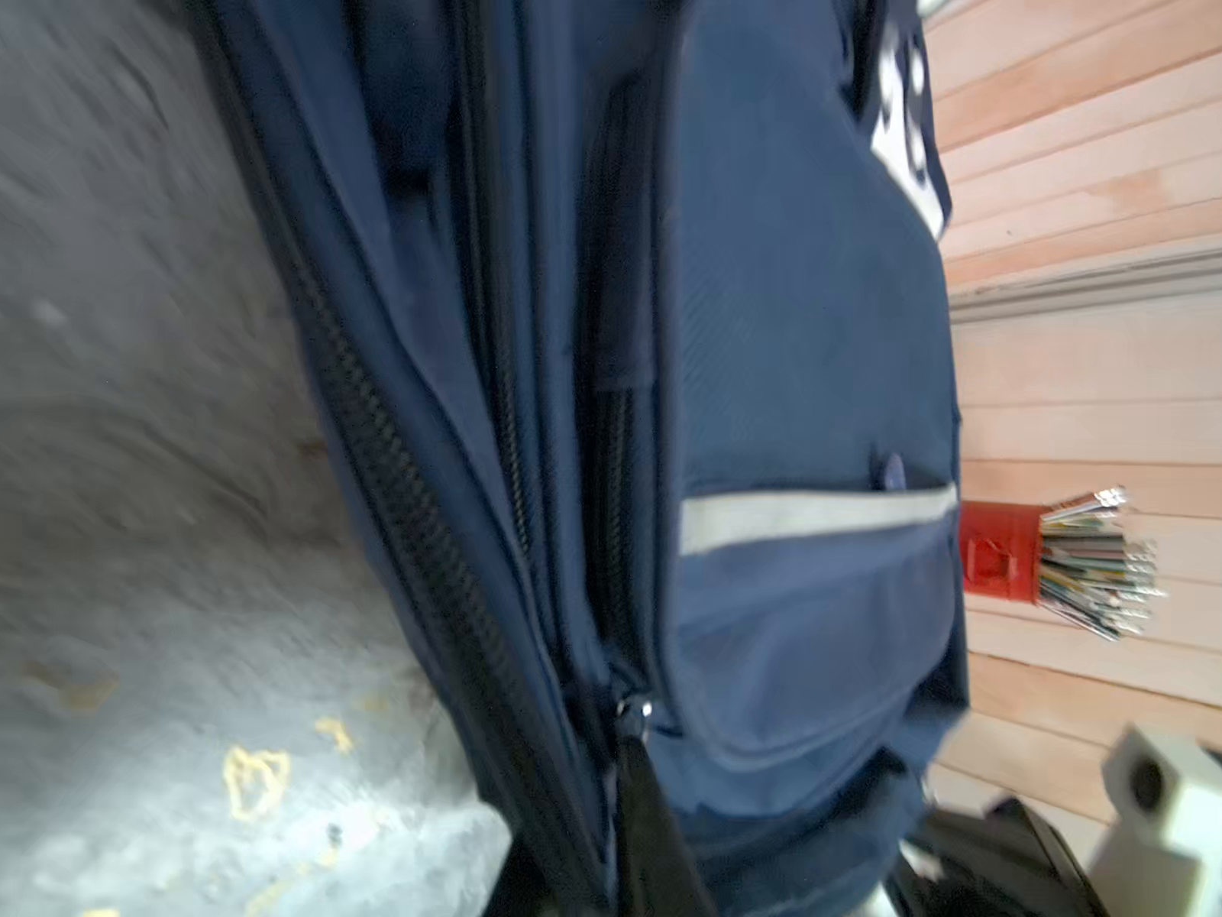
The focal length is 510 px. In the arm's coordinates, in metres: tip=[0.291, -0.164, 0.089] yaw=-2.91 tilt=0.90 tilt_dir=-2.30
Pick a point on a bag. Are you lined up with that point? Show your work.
Bag: pixel (540, 176)
Where the gripper would land if lowered straight down: (392, 663)
Error right in the image ≈ -0.020 m (as if seen from straight overhead; perspective puts the point's pixel right of the landing spot)
Error up in the image ≈ 0.091 m
Image right, in the arm's axes = (cos(yaw), sin(yaw)) = (cos(-2.91), sin(-2.91)) = (-0.973, -0.230)
Image up, in the arm's axes = (-sin(yaw), cos(yaw)) = (0.230, -0.973)
Move = error right · image right + error up · image up = -0.020 · (-0.973, -0.230) + 0.091 · (0.230, -0.973) = (0.040, -0.084) m
Target = tip + move = (0.291, -0.164) + (0.040, -0.084) = (0.331, -0.248) m
Distance to move = √(0.040² + (-0.084)²) = 0.093 m
Lined up (within 0.02 m)? 0.093 ≥ 0.02, so no
